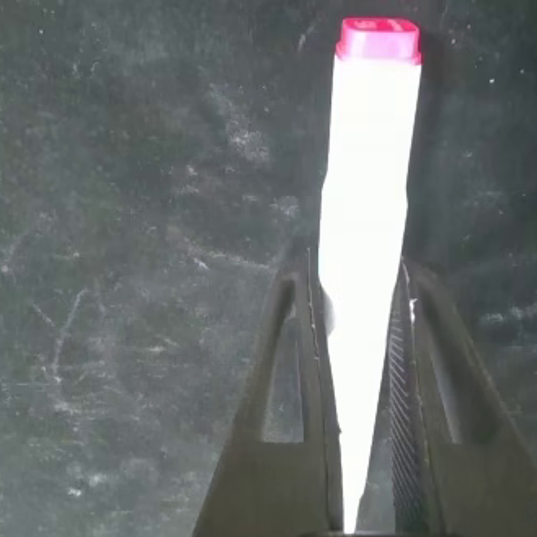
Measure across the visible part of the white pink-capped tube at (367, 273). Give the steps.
True size ≈ 1.7 cm
Edges: (319, 269), (397, 276)
Size in the image = √((397 − 319)² + (276 − 269)²) = 78 px
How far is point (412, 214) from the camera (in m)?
0.11
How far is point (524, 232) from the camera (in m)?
0.11
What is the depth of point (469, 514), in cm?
7.5
